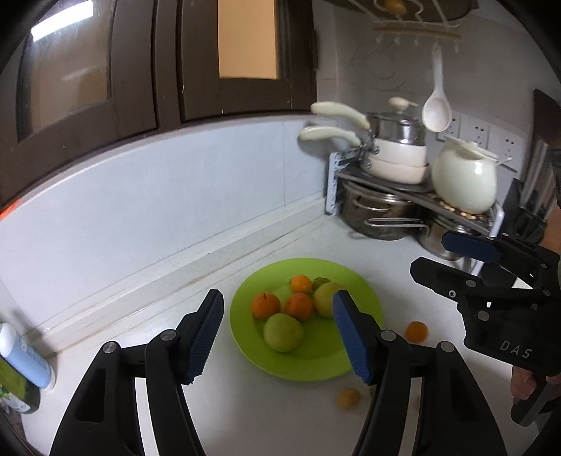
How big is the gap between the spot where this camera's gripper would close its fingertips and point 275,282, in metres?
0.220

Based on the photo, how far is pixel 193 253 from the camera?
0.354 m

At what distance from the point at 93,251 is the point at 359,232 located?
0.525 metres

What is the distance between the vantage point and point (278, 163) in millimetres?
407

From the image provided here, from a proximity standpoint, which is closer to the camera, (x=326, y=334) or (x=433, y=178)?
(x=326, y=334)

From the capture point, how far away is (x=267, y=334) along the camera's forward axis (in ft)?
0.775

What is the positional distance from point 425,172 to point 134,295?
60.4 cm

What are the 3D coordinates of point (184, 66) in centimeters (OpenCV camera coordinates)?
(-15.9, -29.2, 25.3)

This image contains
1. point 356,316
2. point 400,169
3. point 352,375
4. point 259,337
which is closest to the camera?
point 356,316

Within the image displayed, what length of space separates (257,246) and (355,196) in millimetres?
235

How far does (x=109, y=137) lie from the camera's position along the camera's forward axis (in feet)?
0.757

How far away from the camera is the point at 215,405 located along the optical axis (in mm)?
188

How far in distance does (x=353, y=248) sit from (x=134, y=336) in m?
0.443

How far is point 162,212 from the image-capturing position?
291 mm

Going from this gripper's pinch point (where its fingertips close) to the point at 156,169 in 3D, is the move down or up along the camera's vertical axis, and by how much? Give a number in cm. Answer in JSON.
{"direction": "up", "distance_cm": 13.1}

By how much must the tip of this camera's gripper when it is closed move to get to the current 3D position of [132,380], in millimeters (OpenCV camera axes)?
(-59, 23, -73)

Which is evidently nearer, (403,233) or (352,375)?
(352,375)

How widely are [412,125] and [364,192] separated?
0.184 m

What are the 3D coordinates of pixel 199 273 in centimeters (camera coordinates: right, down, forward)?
(-14.1, 6.4, 36.6)

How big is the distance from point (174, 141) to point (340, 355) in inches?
14.27

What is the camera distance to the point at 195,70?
270mm

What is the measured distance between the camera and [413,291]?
12.62 inches

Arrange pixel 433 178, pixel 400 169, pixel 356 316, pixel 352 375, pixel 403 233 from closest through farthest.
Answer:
pixel 356 316 < pixel 352 375 < pixel 433 178 < pixel 400 169 < pixel 403 233

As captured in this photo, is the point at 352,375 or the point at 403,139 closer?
the point at 352,375

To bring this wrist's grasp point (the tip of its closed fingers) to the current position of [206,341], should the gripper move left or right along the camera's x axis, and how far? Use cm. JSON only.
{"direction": "left", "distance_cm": 3.2}

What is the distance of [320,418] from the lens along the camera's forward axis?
0.173 m

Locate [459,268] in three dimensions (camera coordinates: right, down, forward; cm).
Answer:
(40.4, 6.7, 35.1)
